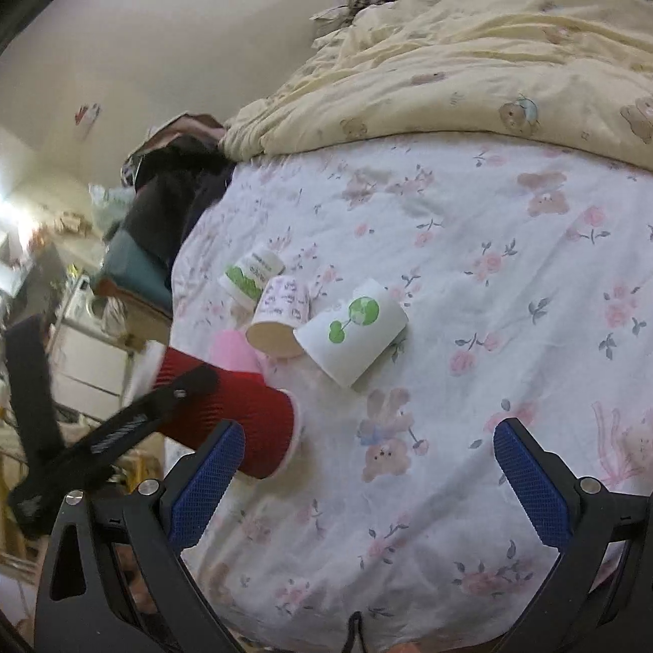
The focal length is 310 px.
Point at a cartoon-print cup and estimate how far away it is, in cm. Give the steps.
Position in the image: (346, 336)
Endpoints: (317, 364), (389, 295)
Size in the image = sqrt((389 - 317)^2 + (364 - 295)^2) = 100 px
True size ≈ 7.9 cm
Distance = focal length * true size / size in the image = 310 * 7.9 / 100 = 24.5 cm
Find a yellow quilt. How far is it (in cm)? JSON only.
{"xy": [374, 87], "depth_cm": 39.0}
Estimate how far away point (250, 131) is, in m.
0.670
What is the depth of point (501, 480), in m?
0.176
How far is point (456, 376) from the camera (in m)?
0.235
